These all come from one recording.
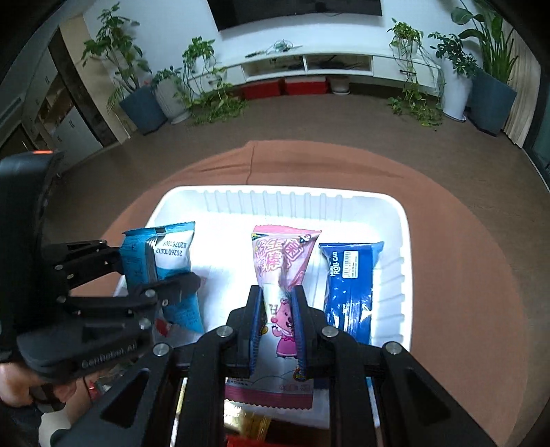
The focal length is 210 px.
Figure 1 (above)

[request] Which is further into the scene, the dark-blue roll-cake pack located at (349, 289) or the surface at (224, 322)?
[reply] the surface at (224, 322)
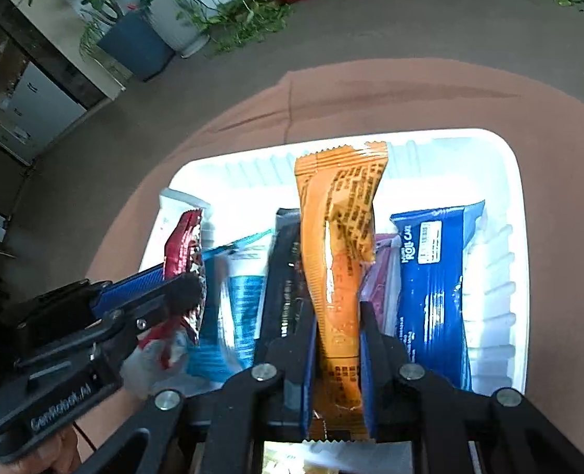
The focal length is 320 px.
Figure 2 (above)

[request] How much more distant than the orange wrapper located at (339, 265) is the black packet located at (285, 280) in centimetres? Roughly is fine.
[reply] 7 cm
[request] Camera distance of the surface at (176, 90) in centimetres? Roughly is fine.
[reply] 157 cm
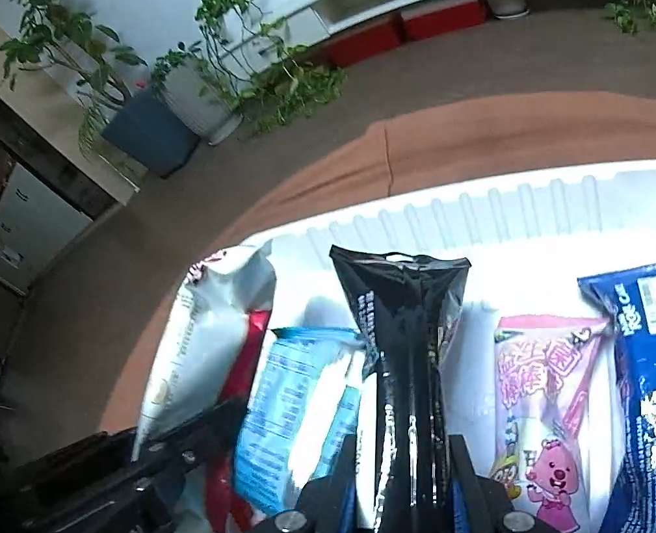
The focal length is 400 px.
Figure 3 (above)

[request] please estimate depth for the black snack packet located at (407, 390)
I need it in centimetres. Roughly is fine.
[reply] 10 cm
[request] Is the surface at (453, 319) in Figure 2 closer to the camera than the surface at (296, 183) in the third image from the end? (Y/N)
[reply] Y
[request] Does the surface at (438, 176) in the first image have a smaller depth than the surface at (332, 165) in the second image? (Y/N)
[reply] N
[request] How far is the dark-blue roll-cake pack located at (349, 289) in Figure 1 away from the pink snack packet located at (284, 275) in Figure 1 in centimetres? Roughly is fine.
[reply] 5 cm
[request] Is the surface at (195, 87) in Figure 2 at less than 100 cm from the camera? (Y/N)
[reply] N
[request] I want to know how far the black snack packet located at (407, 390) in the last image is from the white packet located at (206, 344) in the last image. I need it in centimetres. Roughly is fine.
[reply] 9 cm
